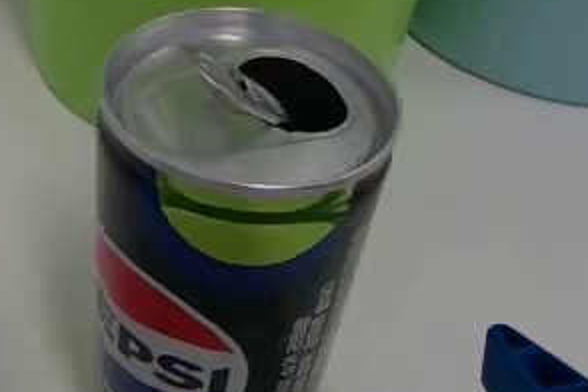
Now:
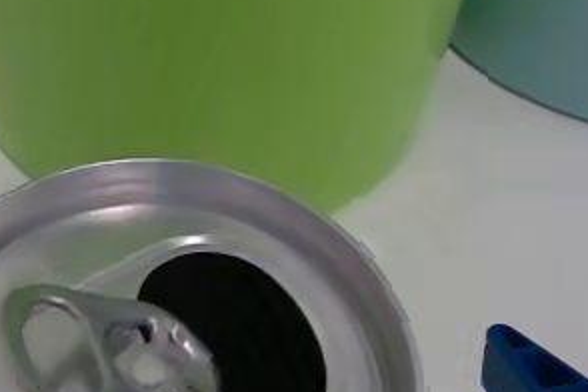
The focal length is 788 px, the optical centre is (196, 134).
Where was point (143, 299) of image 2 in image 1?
[241, 71]
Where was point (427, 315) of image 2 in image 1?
[401, 224]
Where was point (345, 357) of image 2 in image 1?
[356, 103]
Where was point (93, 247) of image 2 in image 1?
[205, 50]
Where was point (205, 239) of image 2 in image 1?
[271, 50]
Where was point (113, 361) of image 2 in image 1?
[225, 97]
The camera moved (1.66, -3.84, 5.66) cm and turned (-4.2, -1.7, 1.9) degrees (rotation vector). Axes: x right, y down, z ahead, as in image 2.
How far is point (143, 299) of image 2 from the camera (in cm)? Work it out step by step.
Match in image 1: (241, 71)
Lens distortion: small
With the camera's turn undone = (241, 71) rotated by (4.2, 1.7, -1.9) degrees = (262, 10)
Parallax in y = 10 - 299 = -289 px
Pixels from centre = 10 - 134 = -124 px
Depth = (focal length * move down - pixels from centre * move ahead) / parallax = (788 * (-3.84) - (-124) * 5.66) / (-289) = (-3025.92 - (-701.84)) / (-289) = -2324.08 / (-289) = 8.0 cm
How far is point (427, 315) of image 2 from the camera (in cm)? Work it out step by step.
Match in image 1: (401, 224)
Lens distortion: small
With the camera's turn undone = (401, 224) rotated by (4.2, 1.7, -1.9) degrees = (427, 159)
Parallax in y = 159 - 315 = -156 px
Pixels from centre = 159 - 134 = 25 px
Depth = (focal length * move down - pixels from centre * move ahead) / parallax = (788 * (-3.84) - 25 * 5.66) / (-156) = (-3025.92 - 141.5) / (-156) = -3167.42 / (-156) = 20.3 cm
